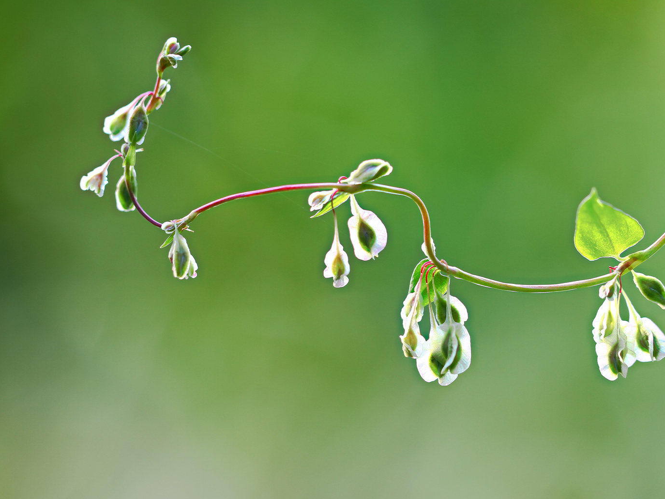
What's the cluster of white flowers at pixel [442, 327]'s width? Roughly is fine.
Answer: 1cm
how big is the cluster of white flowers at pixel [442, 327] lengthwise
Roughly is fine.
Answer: 2cm
